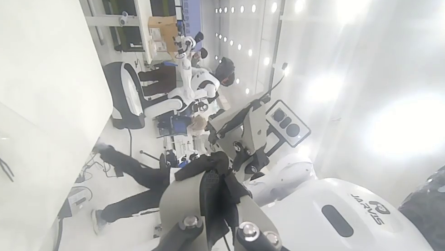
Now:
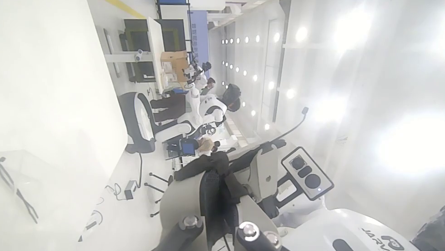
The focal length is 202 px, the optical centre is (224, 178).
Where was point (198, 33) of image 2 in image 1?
[190, 0]
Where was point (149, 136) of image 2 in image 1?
[138, 111]
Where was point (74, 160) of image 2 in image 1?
[52, 120]
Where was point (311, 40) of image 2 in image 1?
[310, 12]
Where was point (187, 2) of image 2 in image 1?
out of view
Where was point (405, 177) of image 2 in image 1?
[393, 158]
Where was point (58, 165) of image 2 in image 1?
[33, 123]
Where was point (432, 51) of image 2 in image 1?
[431, 28]
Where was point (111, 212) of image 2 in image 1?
[101, 190]
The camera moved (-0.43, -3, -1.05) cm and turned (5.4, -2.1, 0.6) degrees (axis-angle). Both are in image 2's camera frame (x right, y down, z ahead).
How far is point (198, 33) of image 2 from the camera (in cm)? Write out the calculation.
Same point in image 1: (190, 0)
Lens distortion: small
Without the rotation = (190, 0) rotated by (-5.4, 2.1, -0.6) degrees = (198, 32)
Shift in y = 32 - 33 = -1 px, too small to triangulate
Depth: about 576.0 cm
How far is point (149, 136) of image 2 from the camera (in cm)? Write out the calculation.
Same point in image 1: (138, 111)
Lens distortion: small
Without the rotation = (138, 111) rotated by (-5.4, 2.1, -0.6) degrees = (148, 133)
Shift in y = 133 - 136 = -3 px, too small to triangulate
Depth: about 246.0 cm
